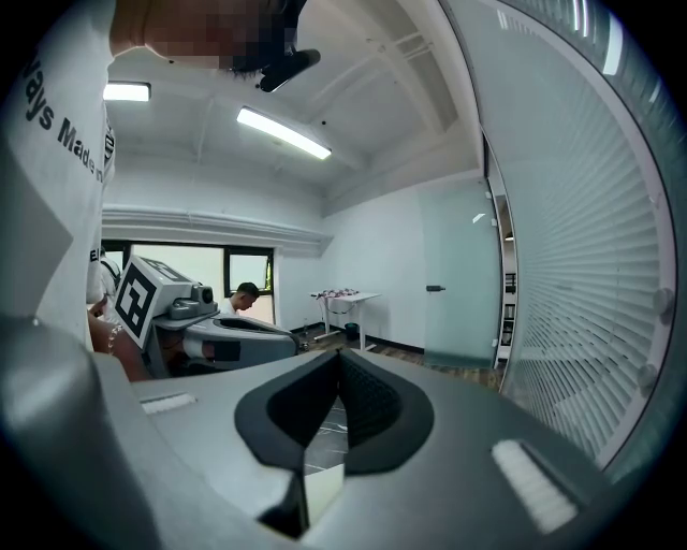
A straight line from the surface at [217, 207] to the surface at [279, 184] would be 4.1 feet long.
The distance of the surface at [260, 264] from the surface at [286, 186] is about 5.4 feet.
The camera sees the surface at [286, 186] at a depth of 9.6 feet.
